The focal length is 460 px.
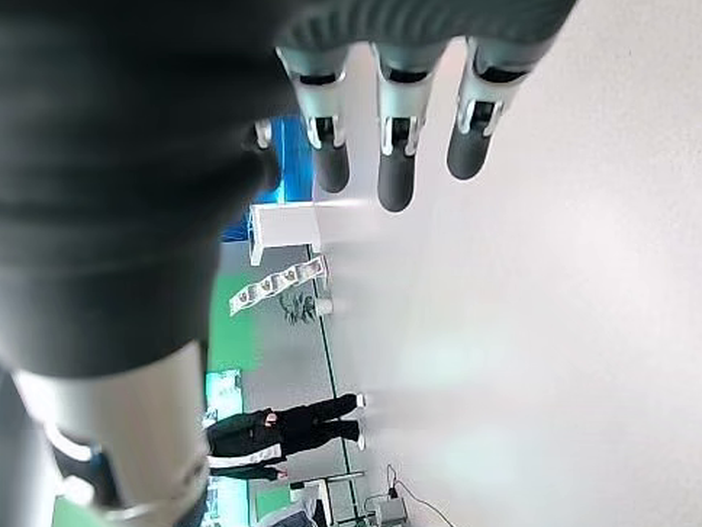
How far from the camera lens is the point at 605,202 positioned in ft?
2.759

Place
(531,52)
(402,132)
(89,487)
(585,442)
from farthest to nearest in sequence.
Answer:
(585,442) > (402,132) > (531,52) > (89,487)

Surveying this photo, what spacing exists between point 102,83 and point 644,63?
87.5cm

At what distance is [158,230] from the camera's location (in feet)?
0.185

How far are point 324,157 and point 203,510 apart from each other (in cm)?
13.3

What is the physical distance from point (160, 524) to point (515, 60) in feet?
0.369

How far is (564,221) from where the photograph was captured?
95.1 cm

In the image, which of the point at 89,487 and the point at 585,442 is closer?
the point at 89,487

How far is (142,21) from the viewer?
4.8 centimetres

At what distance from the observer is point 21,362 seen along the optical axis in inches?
2.39

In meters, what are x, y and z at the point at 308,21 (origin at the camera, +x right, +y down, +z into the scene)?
(-0.007, -0.038, 0.074)

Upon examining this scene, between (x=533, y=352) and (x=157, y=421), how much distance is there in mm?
1136

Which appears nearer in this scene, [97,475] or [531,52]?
[97,475]

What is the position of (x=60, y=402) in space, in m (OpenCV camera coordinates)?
(-0.040, 0.019, 0.061)

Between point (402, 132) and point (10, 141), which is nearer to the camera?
point (10, 141)

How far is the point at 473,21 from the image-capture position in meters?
0.083

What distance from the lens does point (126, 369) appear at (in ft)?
0.198

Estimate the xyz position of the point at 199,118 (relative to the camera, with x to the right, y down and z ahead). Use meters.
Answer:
(-0.018, -0.017, 0.055)

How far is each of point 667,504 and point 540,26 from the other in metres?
0.951

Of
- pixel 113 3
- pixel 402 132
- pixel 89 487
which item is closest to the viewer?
pixel 113 3

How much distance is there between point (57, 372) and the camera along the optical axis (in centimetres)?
5.9

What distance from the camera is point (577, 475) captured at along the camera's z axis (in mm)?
972
